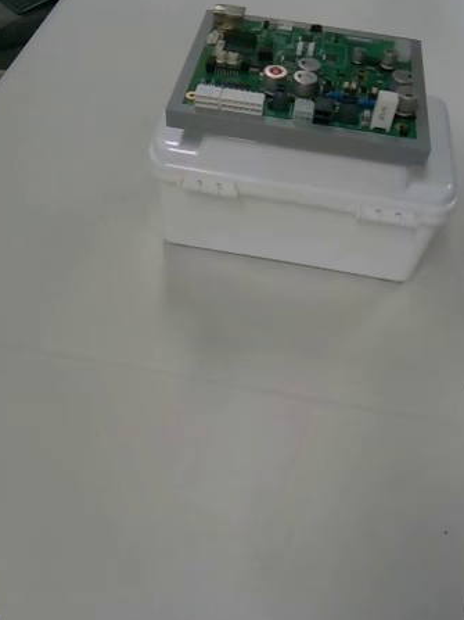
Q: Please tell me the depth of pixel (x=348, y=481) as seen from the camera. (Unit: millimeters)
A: Maybe 398 mm.
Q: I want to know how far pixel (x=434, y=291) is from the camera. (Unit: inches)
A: Close to 20 in.
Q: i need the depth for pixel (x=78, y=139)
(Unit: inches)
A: The camera is 24 in from pixel (x=78, y=139).
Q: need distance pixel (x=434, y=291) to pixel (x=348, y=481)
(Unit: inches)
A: About 8 in.
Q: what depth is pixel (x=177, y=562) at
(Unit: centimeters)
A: 36 cm, roughly.
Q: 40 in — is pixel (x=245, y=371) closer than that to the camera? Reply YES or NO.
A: YES
